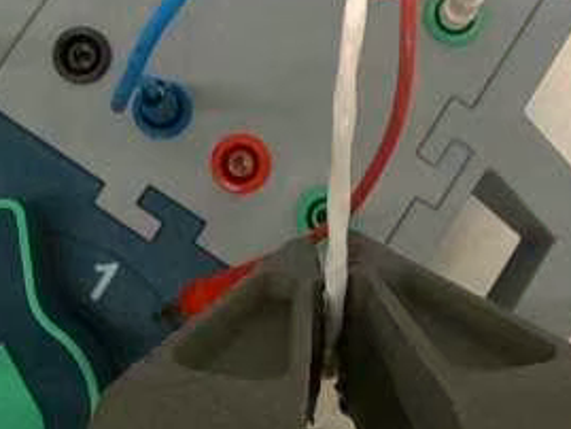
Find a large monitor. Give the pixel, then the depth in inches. There isn't a large monitor in this view.
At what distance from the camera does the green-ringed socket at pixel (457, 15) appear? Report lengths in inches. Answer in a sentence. Its depth is about 8.1 inches.
